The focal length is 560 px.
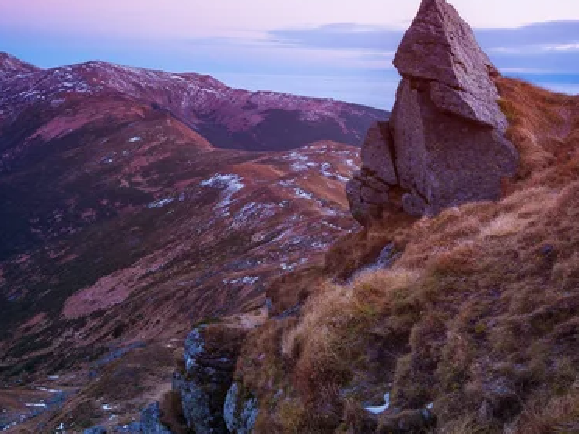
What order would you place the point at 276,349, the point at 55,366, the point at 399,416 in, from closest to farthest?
the point at 399,416
the point at 276,349
the point at 55,366

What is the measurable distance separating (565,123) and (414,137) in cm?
772

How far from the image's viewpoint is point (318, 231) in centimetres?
7934

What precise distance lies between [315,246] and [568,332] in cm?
6435

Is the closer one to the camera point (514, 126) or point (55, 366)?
point (514, 126)

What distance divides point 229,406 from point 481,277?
6996 millimetres

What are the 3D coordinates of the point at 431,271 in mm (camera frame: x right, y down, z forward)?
(3286, 1262, 13202)

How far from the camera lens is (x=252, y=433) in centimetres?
1231

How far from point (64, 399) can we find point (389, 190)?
42.7 meters

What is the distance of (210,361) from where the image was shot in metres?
16.2

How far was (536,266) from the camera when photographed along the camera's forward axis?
11.8 meters

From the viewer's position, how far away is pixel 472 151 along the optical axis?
77.4ft

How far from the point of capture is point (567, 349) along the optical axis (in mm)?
8784

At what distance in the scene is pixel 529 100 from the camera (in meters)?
27.5

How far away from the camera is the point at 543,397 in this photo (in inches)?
312

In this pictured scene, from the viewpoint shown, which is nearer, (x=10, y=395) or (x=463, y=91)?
(x=463, y=91)

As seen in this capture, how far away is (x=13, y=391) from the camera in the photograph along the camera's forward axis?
58.1 metres

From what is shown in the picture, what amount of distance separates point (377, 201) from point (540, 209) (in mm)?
11592

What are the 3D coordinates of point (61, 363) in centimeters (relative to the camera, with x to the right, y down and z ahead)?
(-3199, 2051, 7759)

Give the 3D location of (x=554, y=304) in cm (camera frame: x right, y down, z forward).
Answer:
(454, 150, 988)

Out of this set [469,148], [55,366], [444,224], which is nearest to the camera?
[444,224]

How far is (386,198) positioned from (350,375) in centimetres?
1577
